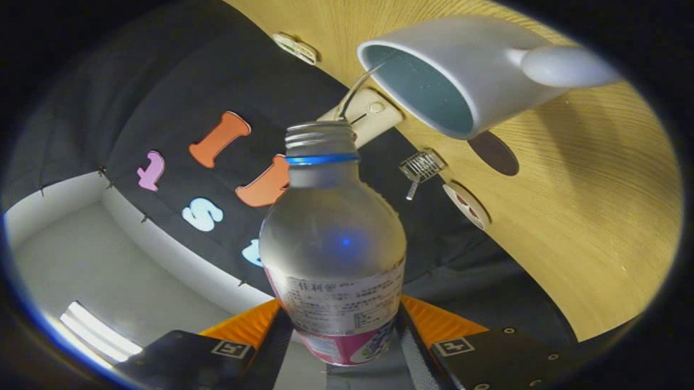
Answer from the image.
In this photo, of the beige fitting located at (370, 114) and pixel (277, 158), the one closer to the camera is the beige fitting located at (370, 114).
